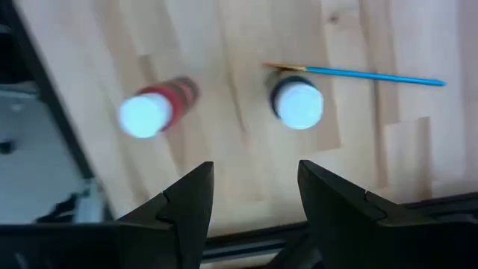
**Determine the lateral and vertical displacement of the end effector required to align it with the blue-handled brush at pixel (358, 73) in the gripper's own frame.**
To center the blue-handled brush at pixel (358, 73) on the tool axis, the gripper moves 103 mm right and 28 mm up.

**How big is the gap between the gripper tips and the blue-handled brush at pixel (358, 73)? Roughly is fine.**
The gap from the gripper tips to the blue-handled brush at pixel (358, 73) is around 172 mm.

